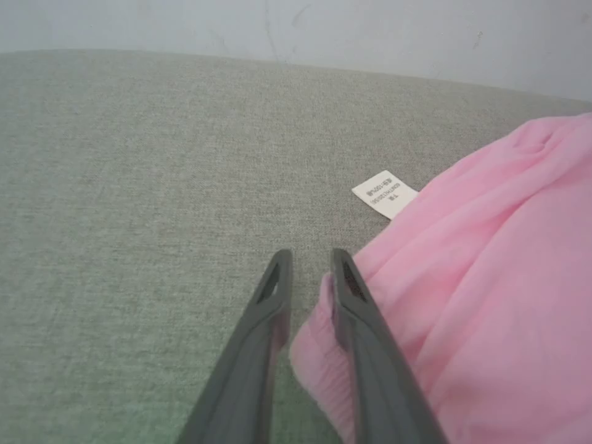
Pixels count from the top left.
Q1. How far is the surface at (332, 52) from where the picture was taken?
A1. About 38.4 cm

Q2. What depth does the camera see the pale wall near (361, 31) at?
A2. About 36.1 cm

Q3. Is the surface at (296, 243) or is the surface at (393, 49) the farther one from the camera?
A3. The surface at (393, 49)

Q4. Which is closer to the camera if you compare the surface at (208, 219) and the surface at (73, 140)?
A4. The surface at (208, 219)

